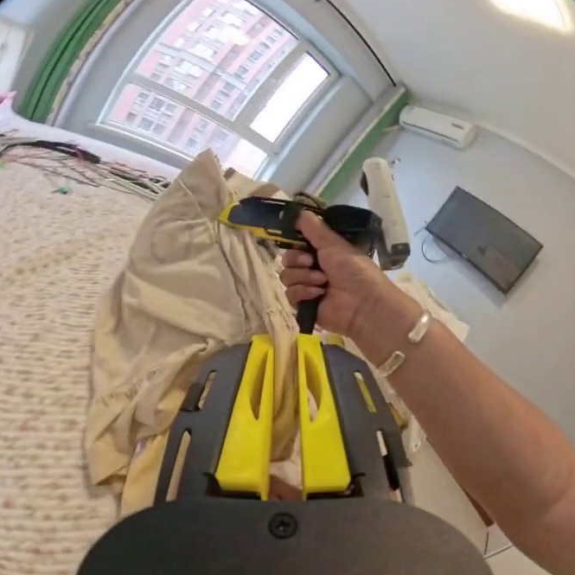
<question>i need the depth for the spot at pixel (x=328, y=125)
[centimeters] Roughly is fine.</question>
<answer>241 cm from the camera.</answer>
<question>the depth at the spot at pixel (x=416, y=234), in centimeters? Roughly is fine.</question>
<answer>It's roughly 211 cm from the lens.</answer>
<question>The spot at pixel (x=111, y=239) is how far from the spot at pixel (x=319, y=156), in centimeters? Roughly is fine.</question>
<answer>About 266 cm apart.</answer>
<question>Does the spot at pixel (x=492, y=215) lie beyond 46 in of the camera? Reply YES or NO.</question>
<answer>YES</answer>
